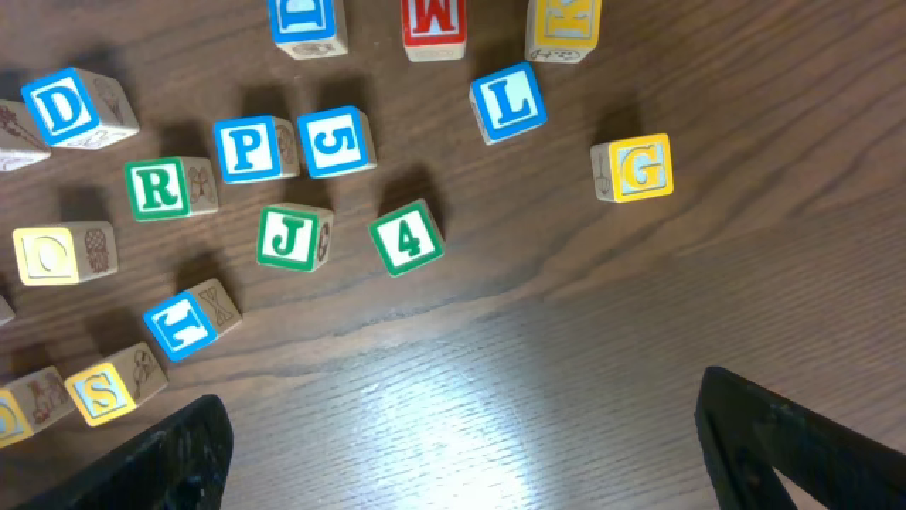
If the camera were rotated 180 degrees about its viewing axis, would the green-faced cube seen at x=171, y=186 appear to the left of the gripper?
no
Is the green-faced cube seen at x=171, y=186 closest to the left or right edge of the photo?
left
